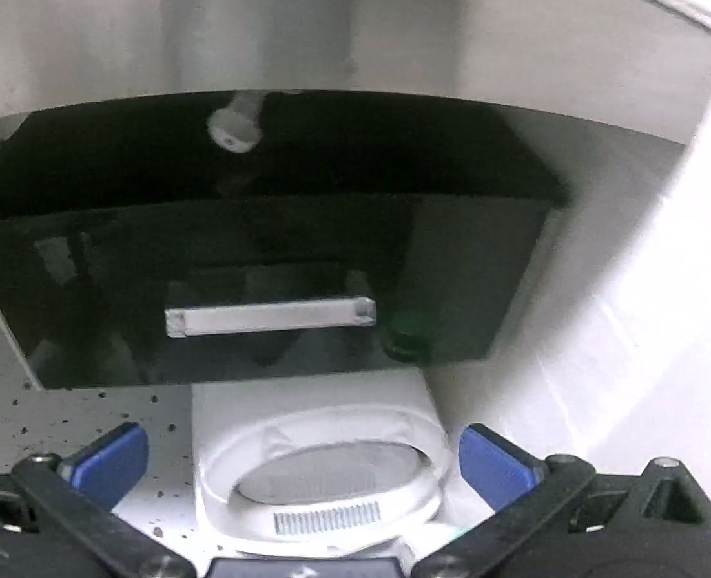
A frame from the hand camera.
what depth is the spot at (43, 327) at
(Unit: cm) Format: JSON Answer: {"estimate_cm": 30.6}
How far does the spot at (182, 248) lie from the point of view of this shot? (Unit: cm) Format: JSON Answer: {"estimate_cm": 29.1}
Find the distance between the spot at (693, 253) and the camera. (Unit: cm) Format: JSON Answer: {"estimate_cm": 24.5}
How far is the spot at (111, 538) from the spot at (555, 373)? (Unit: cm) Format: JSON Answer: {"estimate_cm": 40.2}
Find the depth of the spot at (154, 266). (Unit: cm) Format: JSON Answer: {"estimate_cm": 29.5}
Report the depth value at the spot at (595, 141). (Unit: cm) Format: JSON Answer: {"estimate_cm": 32.0}
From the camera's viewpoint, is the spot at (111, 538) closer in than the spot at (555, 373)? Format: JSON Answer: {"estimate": true}
